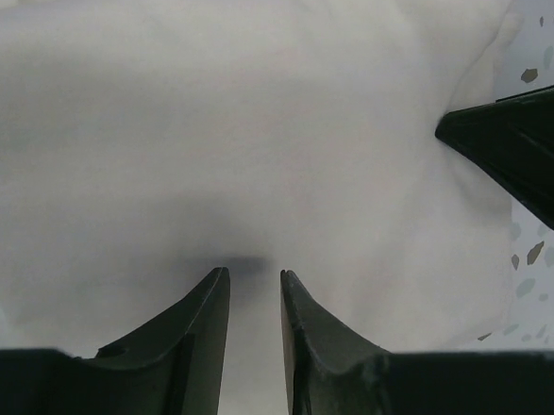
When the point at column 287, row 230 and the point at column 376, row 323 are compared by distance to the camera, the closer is the point at column 287, row 230.
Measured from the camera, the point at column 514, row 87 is 22.6 cm away.
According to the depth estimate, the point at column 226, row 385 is 19.9 cm from the camera.
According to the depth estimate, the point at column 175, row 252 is 17.3 cm from the camera.
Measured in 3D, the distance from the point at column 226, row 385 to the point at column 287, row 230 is 9.3 cm.
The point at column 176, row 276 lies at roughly 17.5 cm from the camera.
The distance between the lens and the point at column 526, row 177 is 17.1 cm.
